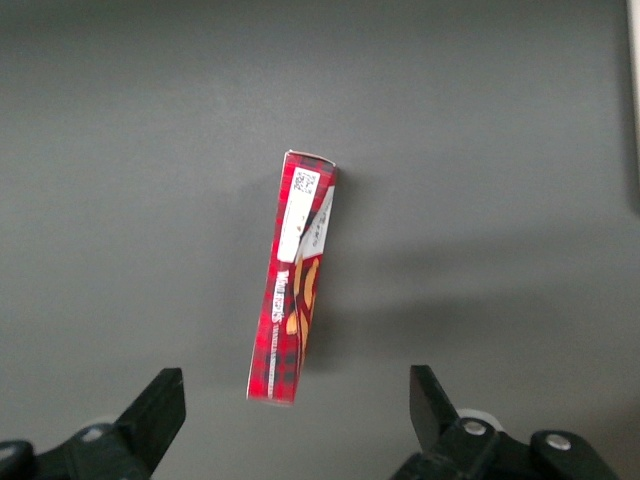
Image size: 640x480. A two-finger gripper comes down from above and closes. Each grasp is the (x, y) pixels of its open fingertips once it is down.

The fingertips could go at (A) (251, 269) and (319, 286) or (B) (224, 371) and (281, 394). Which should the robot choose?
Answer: A

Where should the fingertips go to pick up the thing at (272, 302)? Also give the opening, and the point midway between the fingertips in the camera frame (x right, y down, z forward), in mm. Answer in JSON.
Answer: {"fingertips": [[259, 271], [311, 281]], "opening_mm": 46, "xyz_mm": [-33, 27, 339]}

